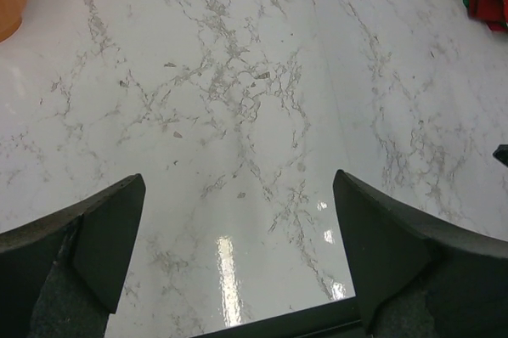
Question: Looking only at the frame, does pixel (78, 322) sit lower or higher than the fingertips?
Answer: Lower.

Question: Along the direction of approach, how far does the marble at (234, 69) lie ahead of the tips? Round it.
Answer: 0.28 meters.

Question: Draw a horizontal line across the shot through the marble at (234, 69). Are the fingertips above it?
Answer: No.

